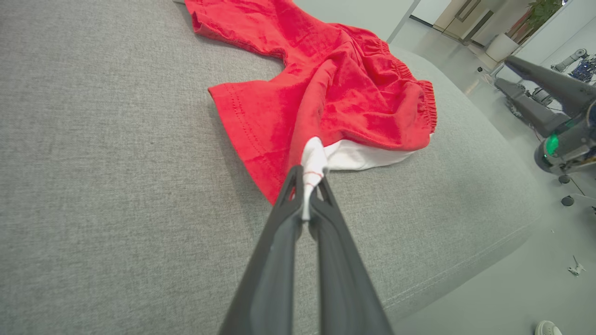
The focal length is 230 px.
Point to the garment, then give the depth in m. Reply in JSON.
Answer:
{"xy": [335, 92], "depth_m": 0.233}

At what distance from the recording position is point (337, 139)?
20.5cm

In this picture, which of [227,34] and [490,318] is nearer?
[227,34]

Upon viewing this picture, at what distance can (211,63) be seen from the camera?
7.83 inches

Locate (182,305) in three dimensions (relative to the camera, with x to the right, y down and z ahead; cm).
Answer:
(-6.1, 7.8, 11.8)

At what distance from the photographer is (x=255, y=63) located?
22.5 cm

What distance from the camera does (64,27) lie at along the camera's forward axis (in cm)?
15.9

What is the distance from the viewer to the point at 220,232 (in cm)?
13.8

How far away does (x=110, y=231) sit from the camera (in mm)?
115

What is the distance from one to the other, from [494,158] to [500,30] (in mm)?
3852

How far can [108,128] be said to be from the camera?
5.31 inches

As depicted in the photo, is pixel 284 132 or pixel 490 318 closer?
pixel 284 132

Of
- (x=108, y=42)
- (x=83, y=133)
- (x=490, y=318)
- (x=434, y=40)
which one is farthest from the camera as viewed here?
(x=434, y=40)

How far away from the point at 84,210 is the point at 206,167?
6.6 cm

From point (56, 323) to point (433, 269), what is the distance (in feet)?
0.906

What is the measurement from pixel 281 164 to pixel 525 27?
4284 mm

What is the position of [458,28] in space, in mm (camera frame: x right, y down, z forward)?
(2026, -1657, 2748)

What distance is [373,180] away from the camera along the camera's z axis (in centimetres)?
21.3
